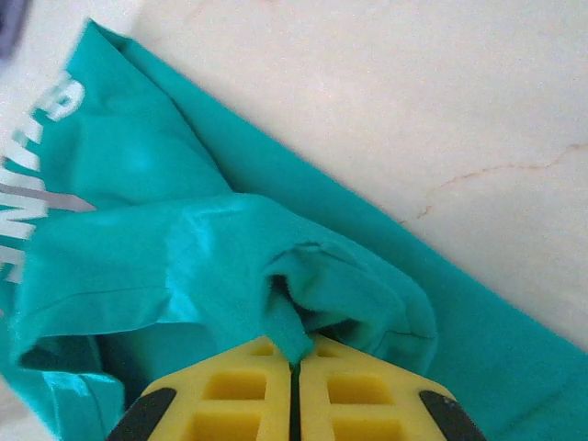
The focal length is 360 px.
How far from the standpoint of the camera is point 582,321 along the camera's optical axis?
11.6 cm

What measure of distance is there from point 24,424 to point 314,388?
31.7 centimetres

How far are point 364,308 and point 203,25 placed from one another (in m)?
0.171

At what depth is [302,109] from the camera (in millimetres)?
162

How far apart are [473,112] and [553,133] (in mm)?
26

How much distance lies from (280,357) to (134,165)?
0.125 metres

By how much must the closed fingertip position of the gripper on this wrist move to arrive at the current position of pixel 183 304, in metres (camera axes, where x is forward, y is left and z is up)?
(0.046, 0.044, 0.001)

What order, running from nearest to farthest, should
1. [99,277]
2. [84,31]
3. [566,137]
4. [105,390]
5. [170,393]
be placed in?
[170,393] < [566,137] < [99,277] < [105,390] < [84,31]

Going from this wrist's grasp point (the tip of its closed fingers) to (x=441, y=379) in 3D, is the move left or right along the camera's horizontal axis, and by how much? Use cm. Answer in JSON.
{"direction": "right", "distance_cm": 5.2}

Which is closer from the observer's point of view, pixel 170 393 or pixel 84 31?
pixel 170 393

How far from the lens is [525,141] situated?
12.3cm

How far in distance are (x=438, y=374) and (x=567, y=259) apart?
0.058 metres

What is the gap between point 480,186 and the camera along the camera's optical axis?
0.424ft

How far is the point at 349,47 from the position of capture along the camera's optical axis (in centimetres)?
15.2

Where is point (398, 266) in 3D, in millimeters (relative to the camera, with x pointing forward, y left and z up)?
(137, -40, -18)

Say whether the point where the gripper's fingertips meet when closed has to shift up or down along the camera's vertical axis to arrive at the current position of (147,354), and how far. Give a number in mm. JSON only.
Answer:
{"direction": "down", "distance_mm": 32}

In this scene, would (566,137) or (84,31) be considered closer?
(566,137)

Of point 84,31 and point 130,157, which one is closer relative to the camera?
point 130,157

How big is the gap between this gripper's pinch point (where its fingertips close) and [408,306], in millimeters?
45

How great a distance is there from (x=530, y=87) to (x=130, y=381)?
0.214 m

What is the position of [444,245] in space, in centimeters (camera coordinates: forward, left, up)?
(13.5, -5.7, -0.9)

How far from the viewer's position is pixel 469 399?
124 millimetres

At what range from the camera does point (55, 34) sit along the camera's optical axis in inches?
9.87

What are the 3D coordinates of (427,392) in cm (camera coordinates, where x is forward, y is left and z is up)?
(6.3, -2.4, -3.0)

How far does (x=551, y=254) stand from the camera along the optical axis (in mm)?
119

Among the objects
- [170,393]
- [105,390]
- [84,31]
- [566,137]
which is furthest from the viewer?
[84,31]

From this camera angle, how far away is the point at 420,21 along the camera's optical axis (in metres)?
0.138
